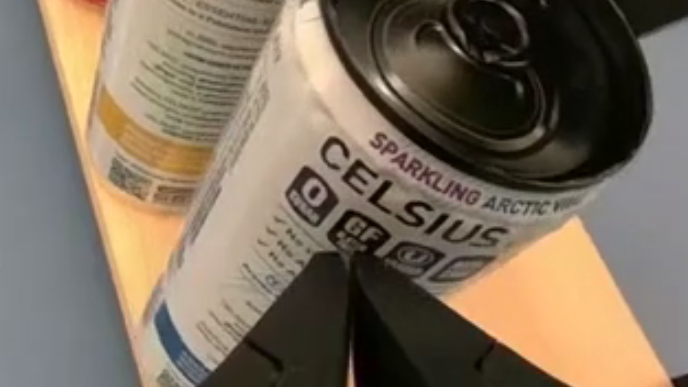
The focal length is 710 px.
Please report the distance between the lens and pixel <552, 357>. About 0.287 m.
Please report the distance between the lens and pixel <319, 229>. About 0.116 m.
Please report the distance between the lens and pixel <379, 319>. About 0.084 m.
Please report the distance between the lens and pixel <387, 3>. About 0.107 m.
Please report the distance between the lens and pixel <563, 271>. About 0.309 m.
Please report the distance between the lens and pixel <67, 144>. About 0.287 m.
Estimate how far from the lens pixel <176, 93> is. Pixel <176, 93> sits about 0.188 m away.
